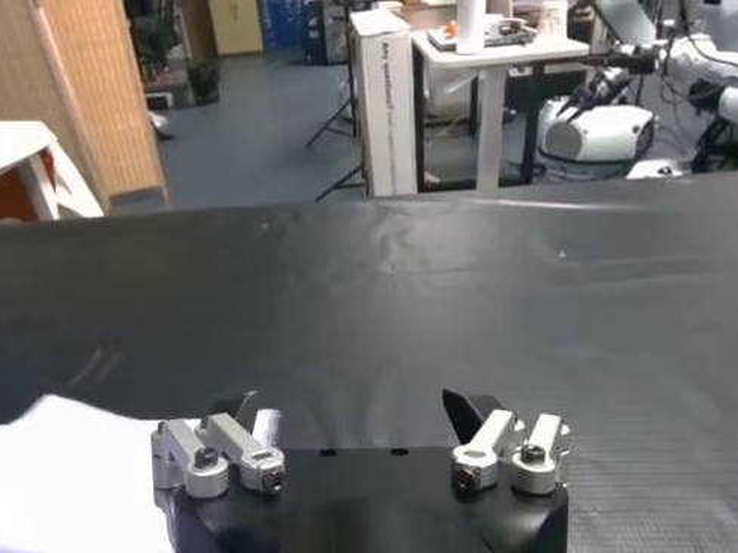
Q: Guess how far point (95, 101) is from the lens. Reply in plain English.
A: Measured from the camera, point (95, 101) is 2.243 metres away.
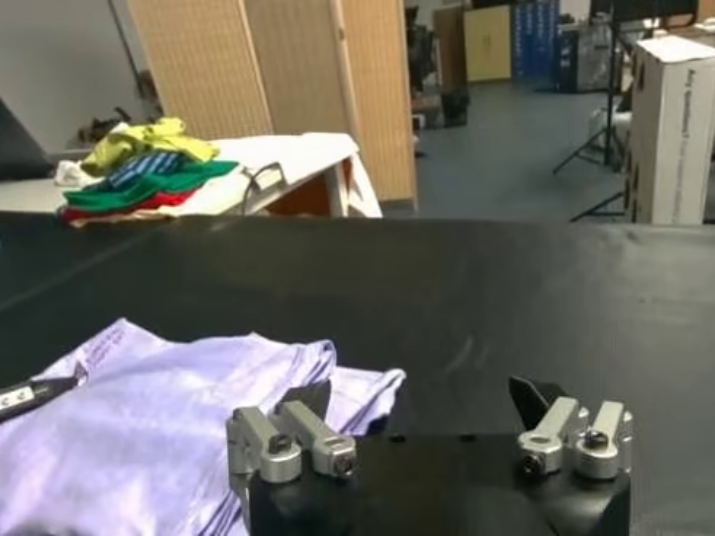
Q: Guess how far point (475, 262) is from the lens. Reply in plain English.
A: Measured from the camera, point (475, 262) is 0.508 metres away.
